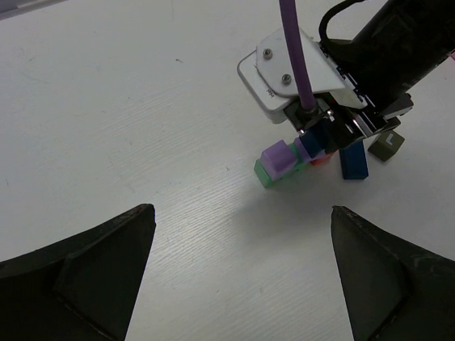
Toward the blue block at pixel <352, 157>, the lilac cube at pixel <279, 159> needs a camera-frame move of 0.101 m right, 0.007 m up and 0.062 m forward.
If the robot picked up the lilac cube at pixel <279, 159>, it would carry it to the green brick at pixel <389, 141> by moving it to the right in the frame.
